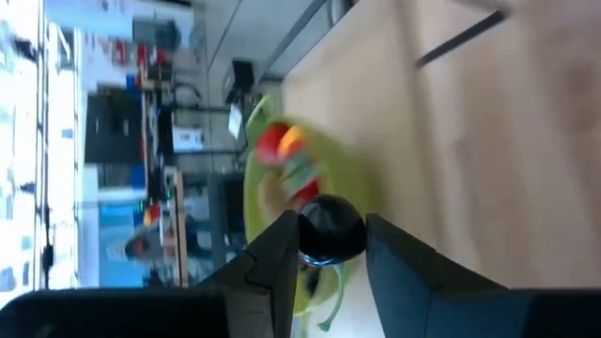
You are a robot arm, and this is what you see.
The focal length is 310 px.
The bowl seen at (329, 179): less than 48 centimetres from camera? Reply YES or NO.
YES.
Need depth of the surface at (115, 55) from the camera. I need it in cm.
431.7
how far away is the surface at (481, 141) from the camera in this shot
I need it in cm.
31.5
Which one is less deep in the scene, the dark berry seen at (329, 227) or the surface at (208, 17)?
dark berry seen at (329, 227)
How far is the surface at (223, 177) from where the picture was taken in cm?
271.7
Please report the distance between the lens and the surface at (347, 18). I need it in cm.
27.3
